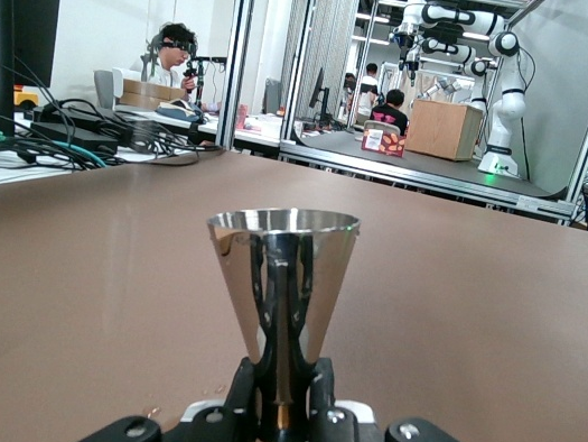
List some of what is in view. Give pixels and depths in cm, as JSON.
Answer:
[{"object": "steel cone-shaped jigger", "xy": [283, 270], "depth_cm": 11.1}]

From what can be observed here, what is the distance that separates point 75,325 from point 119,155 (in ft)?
2.312

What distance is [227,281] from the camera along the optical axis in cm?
12.4

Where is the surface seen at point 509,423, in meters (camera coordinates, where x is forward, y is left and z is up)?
(0.282, -0.144, -0.135)

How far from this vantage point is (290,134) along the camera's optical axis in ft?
6.238

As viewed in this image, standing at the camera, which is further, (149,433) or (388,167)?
(388,167)

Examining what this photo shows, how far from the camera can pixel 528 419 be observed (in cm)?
29.1

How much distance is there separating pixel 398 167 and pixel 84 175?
1314 millimetres

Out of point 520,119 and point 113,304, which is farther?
point 520,119

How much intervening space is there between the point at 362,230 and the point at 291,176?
40.4 cm

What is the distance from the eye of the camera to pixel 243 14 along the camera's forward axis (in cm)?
116.4

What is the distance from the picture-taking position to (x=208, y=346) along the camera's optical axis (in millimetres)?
313

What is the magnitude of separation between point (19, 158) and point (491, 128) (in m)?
2.253

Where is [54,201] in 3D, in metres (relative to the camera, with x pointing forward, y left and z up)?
(0.564, 0.305, 0.025)

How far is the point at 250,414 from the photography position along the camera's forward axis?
0.438 feet

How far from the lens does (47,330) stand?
0.979ft

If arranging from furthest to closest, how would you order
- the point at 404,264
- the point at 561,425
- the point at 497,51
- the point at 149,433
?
1. the point at 497,51
2. the point at 404,264
3. the point at 561,425
4. the point at 149,433

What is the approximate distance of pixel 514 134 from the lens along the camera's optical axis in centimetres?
229.8
